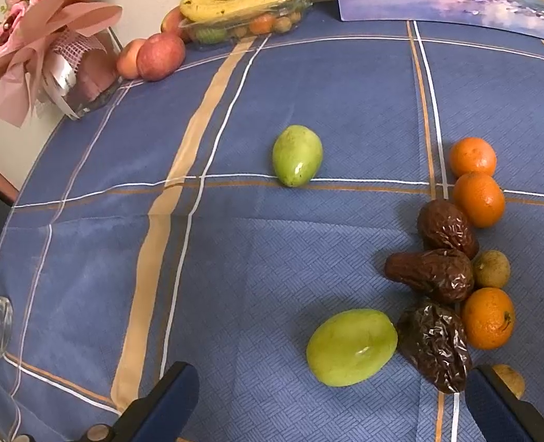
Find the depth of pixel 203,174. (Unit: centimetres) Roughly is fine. 28 cm
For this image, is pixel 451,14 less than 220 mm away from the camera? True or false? False
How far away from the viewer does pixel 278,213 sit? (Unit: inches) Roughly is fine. 9 in
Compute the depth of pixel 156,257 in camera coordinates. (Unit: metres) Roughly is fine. 0.25 m
